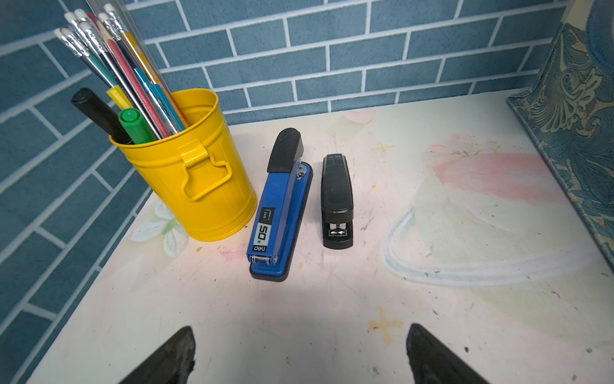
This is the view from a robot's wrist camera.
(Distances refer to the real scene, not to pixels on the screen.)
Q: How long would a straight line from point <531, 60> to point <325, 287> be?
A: About 19in apart.
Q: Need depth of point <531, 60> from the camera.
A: It's roughly 14in from the lens.
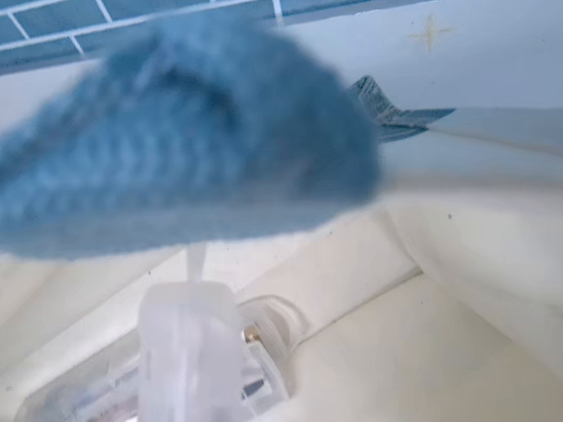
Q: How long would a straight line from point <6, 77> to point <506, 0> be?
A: About 21in apart.
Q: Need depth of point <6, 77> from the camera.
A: It's roughly 22in from the lens.
